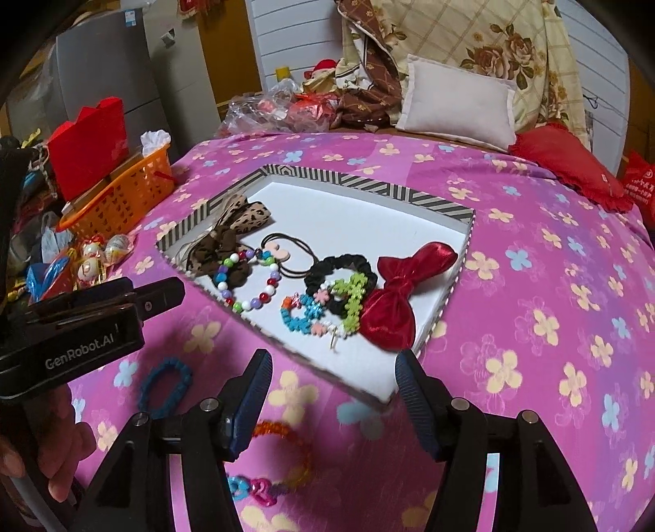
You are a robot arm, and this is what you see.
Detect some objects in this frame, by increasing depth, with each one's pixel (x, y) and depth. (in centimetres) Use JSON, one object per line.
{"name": "colorful beaded bracelet", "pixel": [265, 492], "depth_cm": 12.5}
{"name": "orange beaded bracelet", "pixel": [282, 429], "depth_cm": 15.6}
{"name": "blue hair tie", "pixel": [172, 402], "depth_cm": 17.0}
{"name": "red velvet bow", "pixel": [387, 318], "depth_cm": 18.6}
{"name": "colorful flower bracelet", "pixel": [352, 291], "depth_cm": 19.4}
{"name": "colorful beaded bracelet", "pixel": [314, 310], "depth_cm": 20.8}
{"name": "black scrunchie", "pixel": [317, 274], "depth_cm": 23.3}
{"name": "colorful beaded bracelet", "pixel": [265, 257], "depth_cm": 25.5}
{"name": "black hair tie", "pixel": [287, 272], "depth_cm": 25.6}
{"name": "brown bow hair tie", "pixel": [238, 217], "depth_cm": 29.0}
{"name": "white pillow", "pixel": [447, 102], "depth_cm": 58.9}

